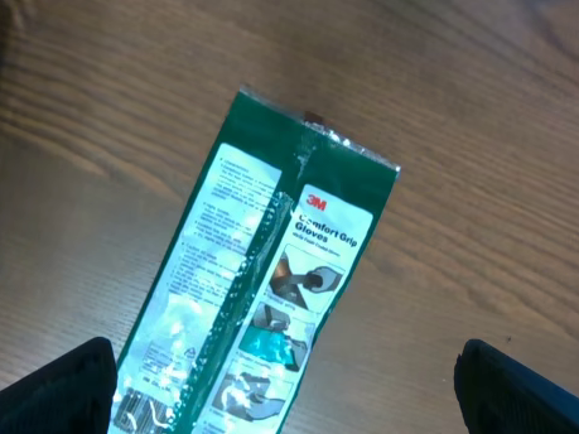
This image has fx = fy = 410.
What's the range from the camera to the surface at (371,104), in inches? Return JSON.

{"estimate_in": 12.7}

So how far away from us is the surface at (328,268) in this picture, in inches? Return JSON.

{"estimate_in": 12.2}

dist the surface at (101,182) to the surface at (371,104), in inches? Return JSON.

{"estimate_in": 8.5}

Report the depth value at the surface at (392,189). I need it in inches. Return JSON.

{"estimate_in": 12.9}

In this picture, how far from the camera is the surface at (438,255), in inches? Return JSON.

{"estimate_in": 13.1}

For this image, determine the depth of the surface at (302,143). I need it in inches. Return JSON.

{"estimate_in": 12.2}

please estimate depth for the surface at (101,182)
I need it in inches. Return JSON.

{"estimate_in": 12.1}

